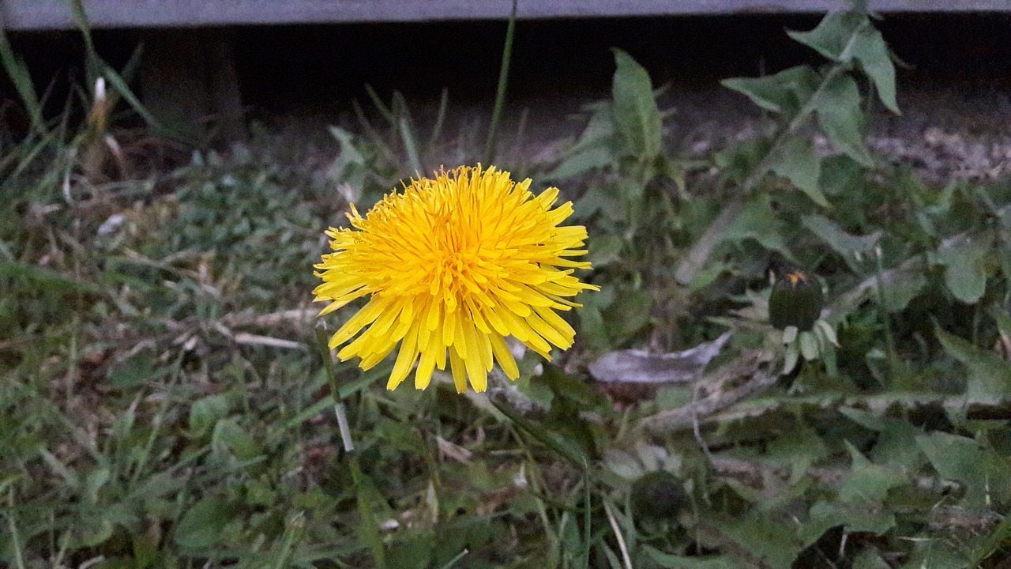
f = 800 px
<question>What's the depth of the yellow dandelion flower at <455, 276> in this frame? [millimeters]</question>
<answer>119 millimeters</answer>
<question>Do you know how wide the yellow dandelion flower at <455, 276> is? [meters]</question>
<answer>0.041 meters</answer>
